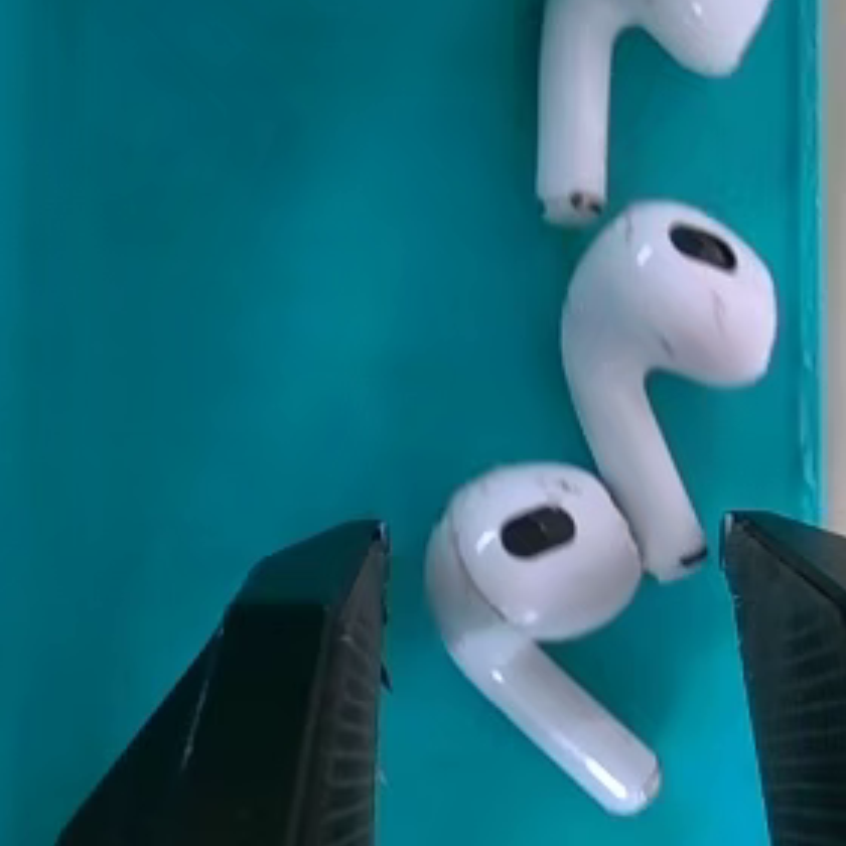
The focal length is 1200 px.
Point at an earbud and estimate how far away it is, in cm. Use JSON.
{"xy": [530, 551], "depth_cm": 11.3}
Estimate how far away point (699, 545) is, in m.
0.121
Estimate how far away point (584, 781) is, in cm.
11.5
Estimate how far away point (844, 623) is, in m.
0.074
